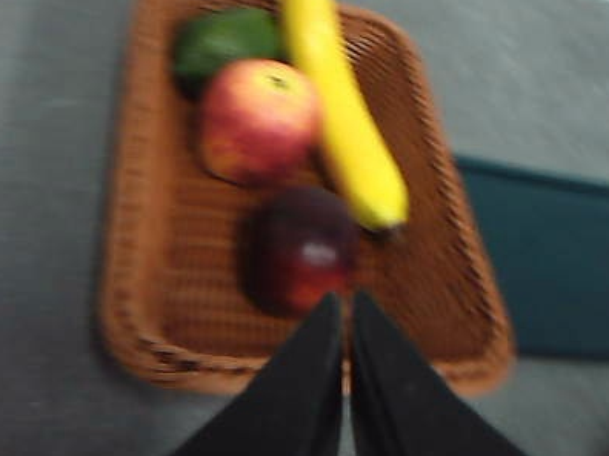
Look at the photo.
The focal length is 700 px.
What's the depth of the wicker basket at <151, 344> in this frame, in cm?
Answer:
27.1 centimetres.
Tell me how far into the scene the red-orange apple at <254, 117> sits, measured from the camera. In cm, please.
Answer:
Depth: 37.1 centimetres.
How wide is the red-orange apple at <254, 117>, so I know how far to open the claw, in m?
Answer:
Approximately 0.067 metres.
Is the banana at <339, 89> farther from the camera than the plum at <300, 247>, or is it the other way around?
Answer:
That would be the banana.
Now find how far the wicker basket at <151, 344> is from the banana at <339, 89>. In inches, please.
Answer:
It's about 8.5 inches.
